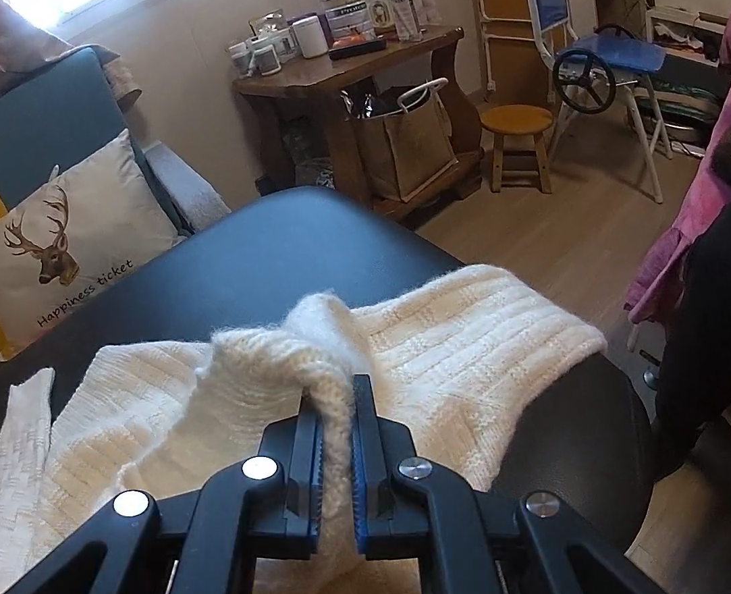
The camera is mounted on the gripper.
**Tell me how far into the scene the point at (671, 229) sits, measured from the camera. In cm, please.**
about 45.8 cm

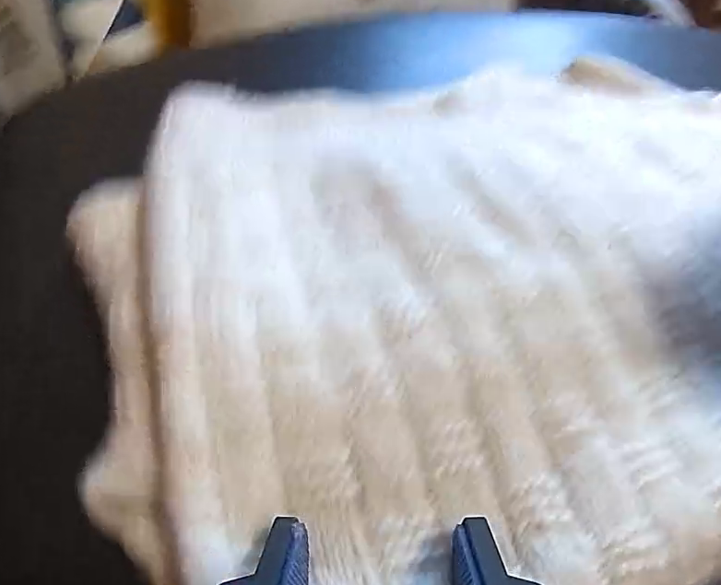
**Tell me how far into the scene the cream rib-knit sweater located at (457, 292) sits, measured from the camera. In cm, please.**
about 16.0 cm

